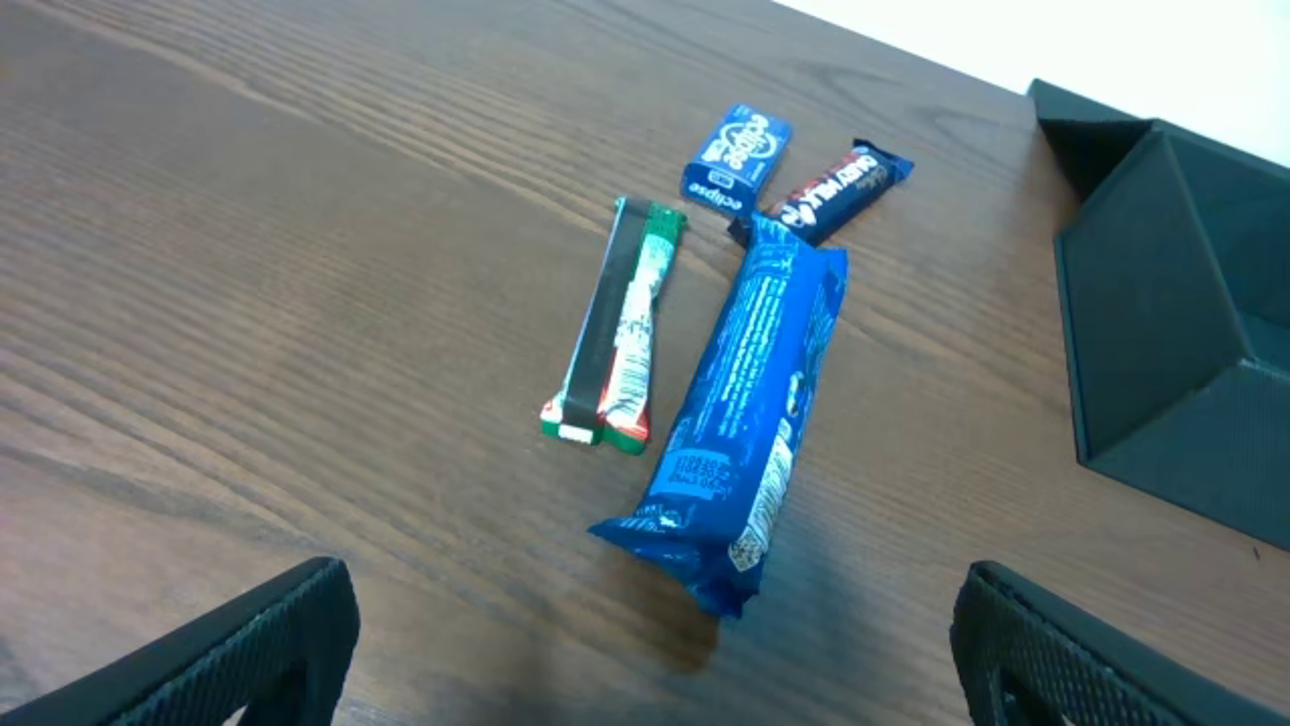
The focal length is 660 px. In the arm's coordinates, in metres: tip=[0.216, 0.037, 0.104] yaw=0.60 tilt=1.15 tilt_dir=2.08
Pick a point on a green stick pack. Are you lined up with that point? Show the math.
Green stick pack: at (621, 323)
Going straight down, the gripper lands: below the picture
Error right in the picture ≈ 0.009 m
Error up in the picture ≈ 0.141 m
Picture right, in the arm's axes = (cos(yaw), sin(yaw)) = (cos(0.60), sin(0.60)) = (0.825, 0.565)
Picture up, in the arm's axes = (-sin(yaw), cos(yaw)) = (-0.565, 0.825)
Move = error right * picture right + error up * picture up = 0.009 * (0.825, 0.565) + 0.141 * (-0.565, 0.825) = (-0.072, 0.121) m
Target = tip + move = (0.216, 0.037) + (-0.072, 0.121) = (0.144, 0.158) m
Length of the move = sqrt((-0.072)^2 + 0.121^2) = 0.141 m
Lined up (within 0.02 m)? 0.141 >= 0.02, so no
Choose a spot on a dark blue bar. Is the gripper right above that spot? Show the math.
Dark blue bar: at (837, 192)
Going straight down, the gripper lands: below the picture
Error right in the picture ≈ 0.121 m
Error up in the picture ≈ 0.258 m
Picture right, in the arm's axes = (cos(yaw), sin(yaw)) = (cos(0.60), sin(0.60)) = (0.825, 0.565)
Picture up, in the arm's axes = (-sin(yaw), cos(yaw)) = (-0.565, 0.825)
Move = error right * picture right + error up * picture up = 0.121 * (0.825, 0.565) + 0.258 * (-0.565, 0.825) = (-0.046, 0.281) m
Target = tip + move = (0.216, 0.037) + (-0.046, 0.281) = (0.170, 0.318) m
Length of the move = sqrt((-0.046)^2 + 0.281^2) = 0.285 m
Lined up (within 0.02 m)? 0.285 >= 0.02, so no
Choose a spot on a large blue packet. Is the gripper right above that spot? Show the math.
Large blue packet: at (736, 414)
Going straight down, the gripper lands: below the picture
Error right in the picture ≈ 0.044 m
Error up in the picture ≈ 0.087 m
Picture right, in the arm's axes = (cos(yaw), sin(yaw)) = (cos(0.60), sin(0.60)) = (0.825, 0.565)
Picture up, in the arm's axes = (-sin(yaw), cos(yaw)) = (-0.565, 0.825)
Move = error right * picture right + error up * picture up = 0.044 * (0.825, 0.565) + 0.087 * (-0.565, 0.825) = (-0.013, 0.097) m
Target = tip + move = (0.216, 0.037) + (-0.013, 0.097) = (0.203, 0.134) m
Length of the move = sqrt((-0.013)^2 + 0.097^2) = 0.098 m
Lined up (within 0.02 m)? 0.098 >= 0.02, so no
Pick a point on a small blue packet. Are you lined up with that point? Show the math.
Small blue packet: at (730, 158)
Going straight down, the gripper lands: below the picture
Error right in the picture ≈ 0.061 m
Error up in the picture ≈ 0.265 m
Picture right, in the arm's axes = (cos(yaw), sin(yaw)) = (cos(0.60), sin(0.60)) = (0.825, 0.565)
Picture up, in the arm's axes = (-sin(yaw), cos(yaw)) = (-0.565, 0.825)
Move = error right * picture right + error up * picture up = 0.061 * (0.825, 0.565) + 0.265 * (-0.565, 0.825) = (-0.099, 0.253) m
Target = tip + move = (0.216, 0.037) + (-0.099, 0.253) = (0.117, 0.290) m
Length of the move = sqrt((-0.099)^2 + 0.253^2) = 0.272 m
Lined up (within 0.02 m)? 0.272 >= 0.02, so no
